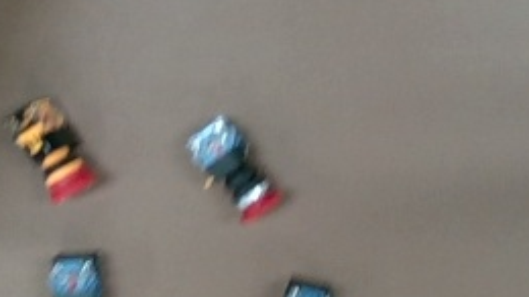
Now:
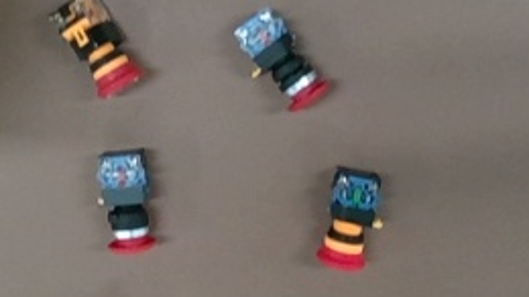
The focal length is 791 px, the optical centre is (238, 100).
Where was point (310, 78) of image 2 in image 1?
[263, 187]
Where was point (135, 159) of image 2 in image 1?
[86, 264]
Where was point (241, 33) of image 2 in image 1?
[193, 144]
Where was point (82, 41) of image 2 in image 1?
[35, 148]
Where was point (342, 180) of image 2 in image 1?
[293, 293]
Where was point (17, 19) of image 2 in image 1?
out of view
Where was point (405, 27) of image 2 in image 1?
[360, 138]
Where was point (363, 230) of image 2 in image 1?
out of view
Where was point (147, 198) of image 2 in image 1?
out of view
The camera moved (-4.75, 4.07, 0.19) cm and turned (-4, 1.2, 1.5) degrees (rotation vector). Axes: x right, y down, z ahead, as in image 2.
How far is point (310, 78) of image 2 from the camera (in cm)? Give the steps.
Same point in image 1: (263, 187)
Lens distortion: small
With the camera's turn undone = (263, 187) rotated by (4, -1.2, -1.5) degrees = (248, 131)
Shift in x = 248 - 310 = -62 px
Pixels from centre = 248 - 238 = 10 px
Depth = (focal length × move right - pixels from centre × move ahead) / shift = (791 × (-4.75) - 10 × 0.19) / (-62) = (-3757.25 - 1.9) / (-62) = -3759.15 / (-62) = 60.6 cm
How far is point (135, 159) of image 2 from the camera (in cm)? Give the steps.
Same point in image 1: (86, 264)
Lens distortion: small
With the camera's turn undone = (86, 264) rotated by (4, -1.2, -1.5) degrees = (74, 212)
Shift in x = 74 - 135 = -61 px
Pixels from centre = 74 - 238 = -164 px
Depth = (focal length × move right - pixels from centre × move ahead) / shift = (791 × (-4.75) - (-164) × 0.19) / (-61) = (-3757.25 - (-31.16)) / (-61) = -3726.09 / (-61) = 61.1 cm
